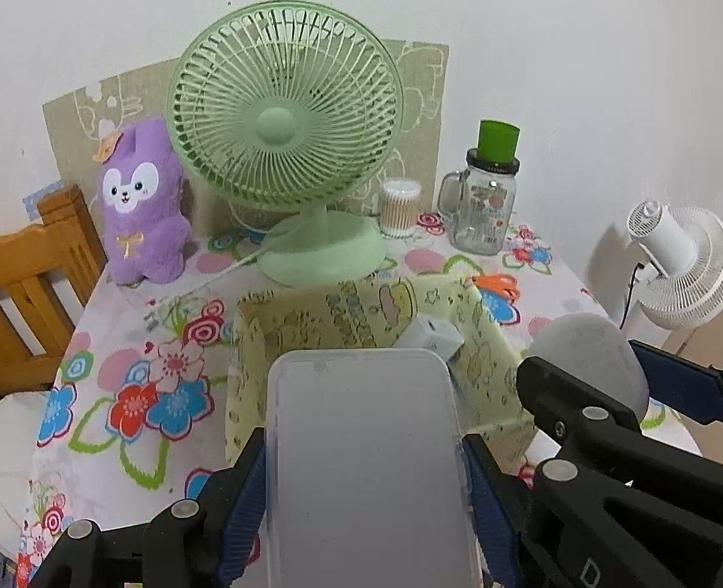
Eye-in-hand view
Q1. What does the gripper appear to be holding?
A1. A pale grey, flat-faced object

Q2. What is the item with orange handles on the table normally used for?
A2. Cutting things

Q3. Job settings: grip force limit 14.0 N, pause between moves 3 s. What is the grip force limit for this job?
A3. The grip force limit is 14.0 N.

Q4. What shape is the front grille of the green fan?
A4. The front grille is round.

Q5. please estimate depth for the yellow patterned fabric box near [489, 340]
I need it in centimeters. Format: JSON
A5. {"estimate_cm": 27.3}

